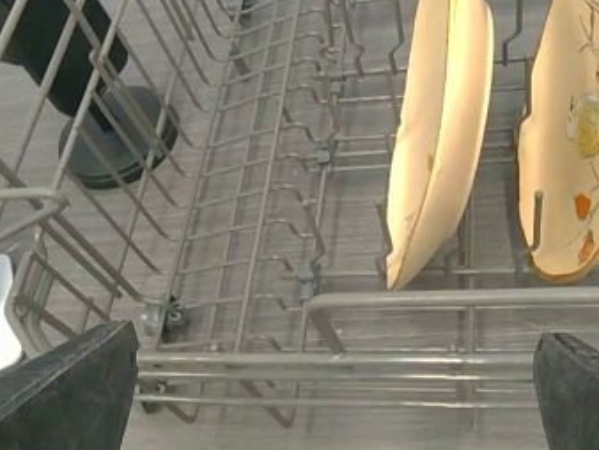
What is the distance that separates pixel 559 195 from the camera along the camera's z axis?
425mm

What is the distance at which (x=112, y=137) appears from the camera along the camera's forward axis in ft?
2.058

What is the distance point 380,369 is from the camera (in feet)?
1.503

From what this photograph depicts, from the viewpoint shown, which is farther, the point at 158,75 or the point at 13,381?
the point at 158,75

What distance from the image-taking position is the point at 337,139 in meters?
0.537

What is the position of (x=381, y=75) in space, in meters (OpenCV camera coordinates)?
(0.071, -0.127, 0.597)

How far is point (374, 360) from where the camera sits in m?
0.291

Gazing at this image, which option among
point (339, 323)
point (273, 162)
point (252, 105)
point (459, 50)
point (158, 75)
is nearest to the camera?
point (459, 50)

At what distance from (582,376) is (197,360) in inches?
8.78

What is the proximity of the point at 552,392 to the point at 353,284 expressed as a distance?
0.364m

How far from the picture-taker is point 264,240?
0.541 m

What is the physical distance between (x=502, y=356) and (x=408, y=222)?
0.188 metres

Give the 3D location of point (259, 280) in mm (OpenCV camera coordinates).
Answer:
(-29, 42, 522)

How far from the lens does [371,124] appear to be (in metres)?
0.574

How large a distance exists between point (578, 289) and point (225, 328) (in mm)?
316

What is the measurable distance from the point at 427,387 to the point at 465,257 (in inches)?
3.85

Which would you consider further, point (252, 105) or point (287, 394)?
point (252, 105)

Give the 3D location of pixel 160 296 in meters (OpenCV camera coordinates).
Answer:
(-0.106, 0.056, 0.538)

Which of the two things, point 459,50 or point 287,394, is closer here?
point 459,50

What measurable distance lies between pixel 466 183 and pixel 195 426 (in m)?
0.257

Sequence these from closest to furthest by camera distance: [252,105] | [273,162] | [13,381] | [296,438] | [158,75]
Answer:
[13,381] < [296,438] < [273,162] < [252,105] < [158,75]

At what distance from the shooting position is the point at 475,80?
12.38 inches

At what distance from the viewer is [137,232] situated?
58.2 cm
